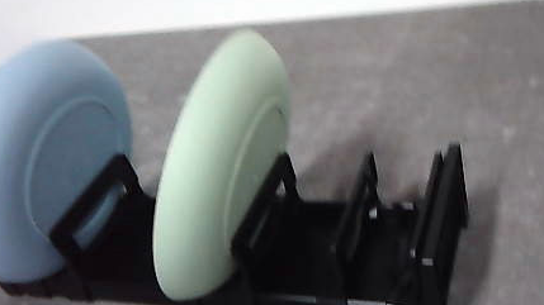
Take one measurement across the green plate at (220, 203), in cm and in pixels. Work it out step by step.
Real span ≈ 18.1 cm
Opposite edges: (163, 293), (270, 44)
Span in pixels = √((270 − 163)² + (293 − 44)²) = 271 px
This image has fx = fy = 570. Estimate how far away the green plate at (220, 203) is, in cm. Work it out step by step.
Depth = focal length × real span / span in pixels = 570 × 18.1 / 271 = 38.1 cm
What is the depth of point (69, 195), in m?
0.47
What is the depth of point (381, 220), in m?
0.47
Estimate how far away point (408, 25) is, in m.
0.74
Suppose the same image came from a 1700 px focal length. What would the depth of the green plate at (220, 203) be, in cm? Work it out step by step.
Depth = focal length × real span / span in pixels = 1700 × 18.1 / 271 = 113.5 cm
